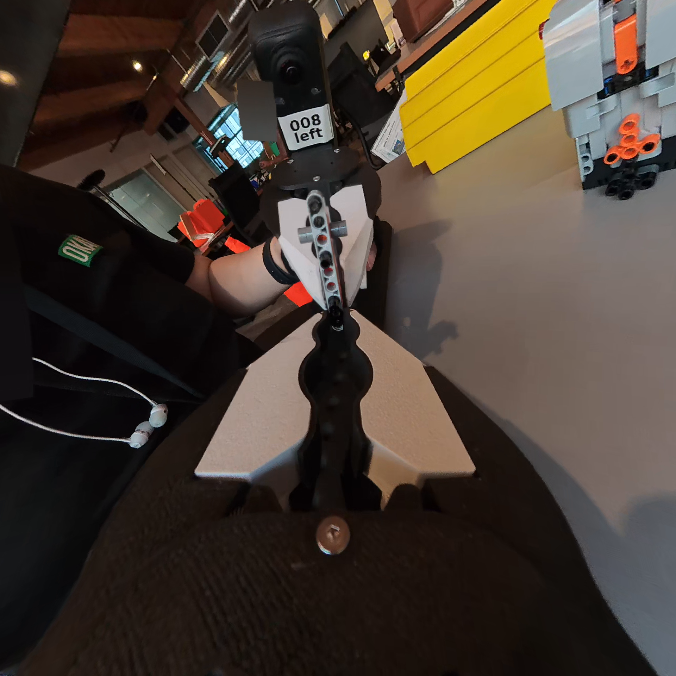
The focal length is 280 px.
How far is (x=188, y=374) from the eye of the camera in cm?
27.9

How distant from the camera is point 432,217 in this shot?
1.118 ft

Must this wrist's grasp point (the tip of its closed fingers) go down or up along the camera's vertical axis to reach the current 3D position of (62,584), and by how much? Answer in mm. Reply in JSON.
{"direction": "down", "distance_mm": 178}

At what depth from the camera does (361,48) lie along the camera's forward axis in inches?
192.67

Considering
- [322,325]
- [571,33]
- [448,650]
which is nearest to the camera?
[448,650]

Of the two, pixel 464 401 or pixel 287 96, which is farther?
pixel 287 96

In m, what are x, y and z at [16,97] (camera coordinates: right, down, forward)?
(-3.158, -2.366, 2.788)

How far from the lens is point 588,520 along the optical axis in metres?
0.109

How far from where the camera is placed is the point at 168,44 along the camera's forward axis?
4401mm

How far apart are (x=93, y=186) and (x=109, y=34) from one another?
1965mm

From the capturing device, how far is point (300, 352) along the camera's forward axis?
4.06 inches

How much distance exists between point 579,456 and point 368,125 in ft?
7.314

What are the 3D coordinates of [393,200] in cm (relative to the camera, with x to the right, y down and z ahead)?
(8.8, -22.0, 45.4)

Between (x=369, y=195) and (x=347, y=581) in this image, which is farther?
(x=369, y=195)

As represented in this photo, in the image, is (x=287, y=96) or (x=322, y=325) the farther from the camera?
(x=287, y=96)

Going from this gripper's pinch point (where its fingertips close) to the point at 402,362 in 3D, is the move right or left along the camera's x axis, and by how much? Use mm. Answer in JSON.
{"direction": "right", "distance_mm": 24}

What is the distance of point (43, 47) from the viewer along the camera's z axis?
253.1 centimetres

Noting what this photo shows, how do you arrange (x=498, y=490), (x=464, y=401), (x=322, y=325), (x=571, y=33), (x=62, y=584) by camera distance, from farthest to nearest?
(x=62, y=584) > (x=571, y=33) > (x=322, y=325) > (x=464, y=401) > (x=498, y=490)

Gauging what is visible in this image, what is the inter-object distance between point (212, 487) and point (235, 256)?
1.330 feet

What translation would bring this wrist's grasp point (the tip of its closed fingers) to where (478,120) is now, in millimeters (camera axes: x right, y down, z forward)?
(180, -264, 207)

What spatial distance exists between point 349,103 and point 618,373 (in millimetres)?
2153

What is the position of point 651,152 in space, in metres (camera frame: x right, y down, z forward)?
(0.190, -0.113, 0.172)

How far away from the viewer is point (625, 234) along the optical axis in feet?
0.577

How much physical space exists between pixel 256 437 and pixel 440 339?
17.0 cm

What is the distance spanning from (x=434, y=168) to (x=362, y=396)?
44.1 cm

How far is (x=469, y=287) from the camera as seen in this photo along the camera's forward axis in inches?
8.96

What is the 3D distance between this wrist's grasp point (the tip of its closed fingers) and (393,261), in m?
0.201
